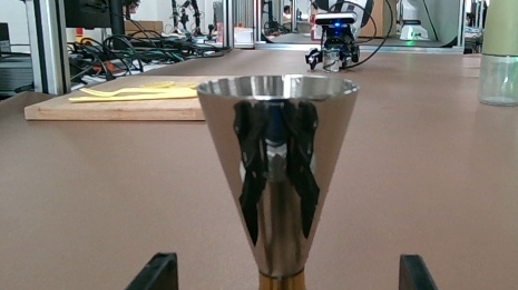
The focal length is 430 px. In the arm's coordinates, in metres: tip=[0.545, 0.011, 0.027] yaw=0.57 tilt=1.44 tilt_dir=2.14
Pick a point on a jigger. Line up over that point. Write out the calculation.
Jigger: pixel (279, 215)
Where the gripper would land: (289, 266)
Offset right in the image ≈ 0.000 m
Offset up in the image ≈ -0.036 m, ignoring height (the point only appears above the landing spot because of the viewpoint)
Image right, in the arm's axes = (cos(yaw), sin(yaw)) = (cos(0.57), sin(0.57)) = (0.842, 0.540)
Image up, in the arm's axes = (-sin(yaw), cos(yaw)) = (-0.540, 0.842)
Move = offset right × image right + offset up × image up = 0.000 × (0.842, 0.540) + (-0.036) × (-0.540, 0.842) = (0.019, -0.030) m
Goal = tip + move = (0.545, 0.011) + (0.019, -0.030) = (0.564, -0.019) m
Distance to move = √(0.019² + (-0.030)²) = 0.036 m
Lined up already (within 0.02 m)? 0.036 ≥ 0.02, so no
